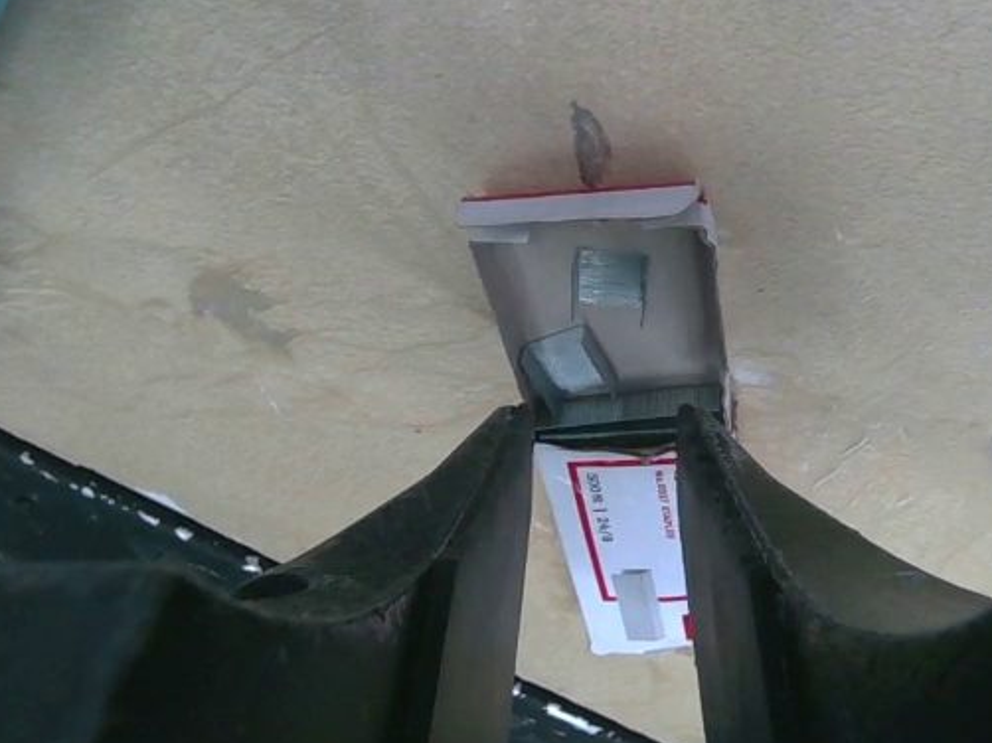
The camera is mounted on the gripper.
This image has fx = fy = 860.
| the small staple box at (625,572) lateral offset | Right 0.5 cm |
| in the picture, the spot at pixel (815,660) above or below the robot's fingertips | Below |
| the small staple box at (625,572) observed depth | 18.3 cm |
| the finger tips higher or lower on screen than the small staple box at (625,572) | Higher |
